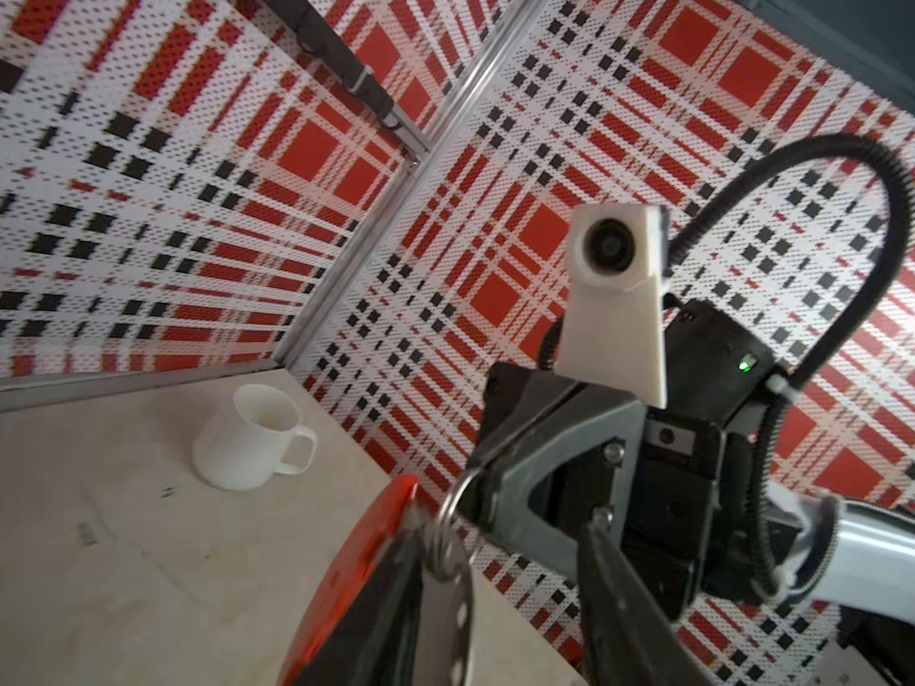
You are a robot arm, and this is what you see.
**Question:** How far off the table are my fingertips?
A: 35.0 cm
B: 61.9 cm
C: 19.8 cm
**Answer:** A

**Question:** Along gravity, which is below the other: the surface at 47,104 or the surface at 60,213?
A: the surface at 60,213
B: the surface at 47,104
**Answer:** A

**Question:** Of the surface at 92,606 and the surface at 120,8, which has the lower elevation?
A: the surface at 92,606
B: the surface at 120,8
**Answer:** A

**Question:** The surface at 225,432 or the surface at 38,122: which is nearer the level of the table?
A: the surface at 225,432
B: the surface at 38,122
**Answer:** A

